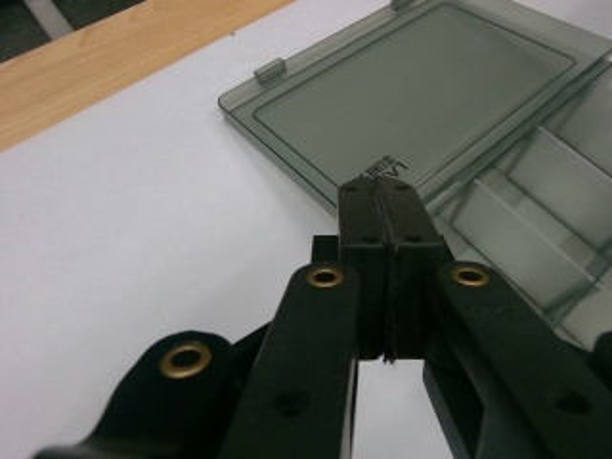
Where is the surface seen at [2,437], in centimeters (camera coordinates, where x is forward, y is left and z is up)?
(17.9, 12.2, -8.4)

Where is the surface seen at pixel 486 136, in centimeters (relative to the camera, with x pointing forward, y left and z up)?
(23.9, -10.8, 5.6)

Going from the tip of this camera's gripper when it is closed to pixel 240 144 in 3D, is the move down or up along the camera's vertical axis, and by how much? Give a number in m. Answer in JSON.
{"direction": "up", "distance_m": 0.045}

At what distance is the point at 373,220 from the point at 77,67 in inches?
11.54

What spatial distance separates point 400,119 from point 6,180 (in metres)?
0.22

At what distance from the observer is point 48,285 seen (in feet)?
0.69

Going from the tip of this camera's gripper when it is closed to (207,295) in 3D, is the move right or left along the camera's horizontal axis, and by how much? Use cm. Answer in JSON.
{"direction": "left", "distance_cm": 6.1}

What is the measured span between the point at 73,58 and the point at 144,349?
228 millimetres

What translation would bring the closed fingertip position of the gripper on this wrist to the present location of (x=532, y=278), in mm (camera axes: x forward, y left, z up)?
(72, -88, -27)

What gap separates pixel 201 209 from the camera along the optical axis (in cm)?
22.7

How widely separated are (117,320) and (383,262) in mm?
159

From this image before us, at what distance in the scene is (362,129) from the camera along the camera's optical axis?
0.25 metres

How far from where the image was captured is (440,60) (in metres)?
0.27

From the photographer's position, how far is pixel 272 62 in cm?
26.1

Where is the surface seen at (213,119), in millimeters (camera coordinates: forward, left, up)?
(256, 55, 66)

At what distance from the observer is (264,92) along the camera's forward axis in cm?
26.1

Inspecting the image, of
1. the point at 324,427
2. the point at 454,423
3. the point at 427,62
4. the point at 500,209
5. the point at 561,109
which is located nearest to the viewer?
the point at 324,427

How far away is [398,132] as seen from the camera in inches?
9.64

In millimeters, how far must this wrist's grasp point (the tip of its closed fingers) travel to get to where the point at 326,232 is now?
111

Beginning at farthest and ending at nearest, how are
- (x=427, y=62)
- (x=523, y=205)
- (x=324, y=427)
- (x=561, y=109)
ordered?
(x=427, y=62) → (x=523, y=205) → (x=561, y=109) → (x=324, y=427)

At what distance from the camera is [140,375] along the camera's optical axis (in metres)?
0.06

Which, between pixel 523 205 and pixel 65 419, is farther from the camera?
pixel 523 205

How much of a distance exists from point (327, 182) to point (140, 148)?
110 millimetres

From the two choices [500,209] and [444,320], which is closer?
[444,320]

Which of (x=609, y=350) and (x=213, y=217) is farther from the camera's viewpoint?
(x=213, y=217)

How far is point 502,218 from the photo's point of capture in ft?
0.58

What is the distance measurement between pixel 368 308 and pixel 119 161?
20.3 cm
